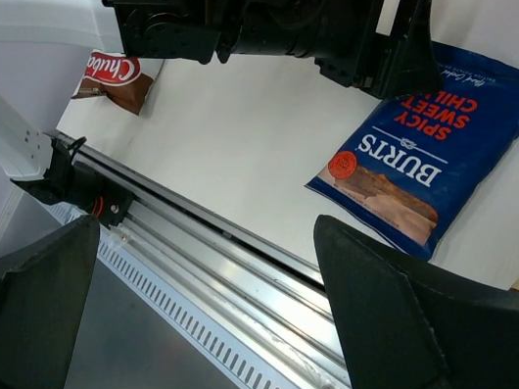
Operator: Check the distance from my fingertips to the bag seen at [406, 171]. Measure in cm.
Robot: 27.1
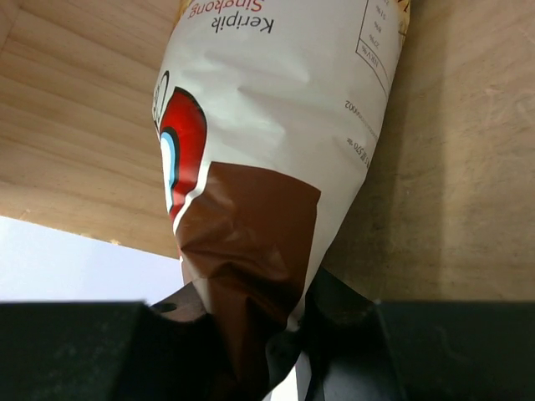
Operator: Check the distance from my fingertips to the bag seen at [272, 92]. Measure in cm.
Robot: 7.7
